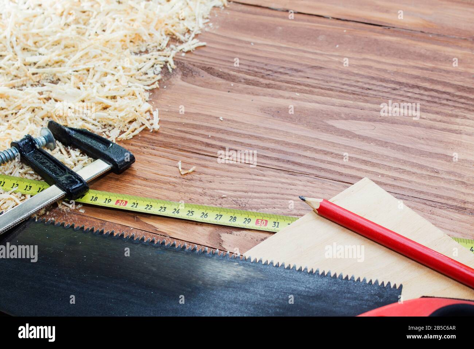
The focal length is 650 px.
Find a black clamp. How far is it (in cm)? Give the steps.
Position in the image: (61, 169)
Endpoints: (20, 157), (134, 157)
Apparent size = 134 - 20 = 114 px
True size ~ 8.0 cm
Depth = focal length * true size / apparent size = 650 * 8.0 / 114 = 45.6 cm
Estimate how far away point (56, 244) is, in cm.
41.9
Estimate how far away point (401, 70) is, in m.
0.53
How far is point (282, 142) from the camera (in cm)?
48.0
